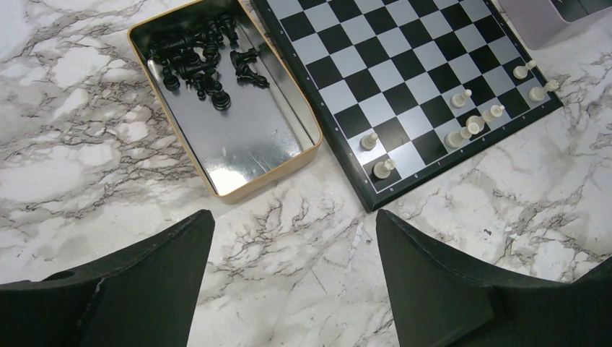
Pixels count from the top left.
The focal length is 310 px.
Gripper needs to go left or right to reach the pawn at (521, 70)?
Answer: right
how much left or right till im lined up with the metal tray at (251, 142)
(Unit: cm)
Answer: left 5.2 cm
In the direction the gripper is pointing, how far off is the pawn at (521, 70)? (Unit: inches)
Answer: approximately 10.0 in
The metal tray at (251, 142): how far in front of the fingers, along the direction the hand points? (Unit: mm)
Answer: approximately 160 mm
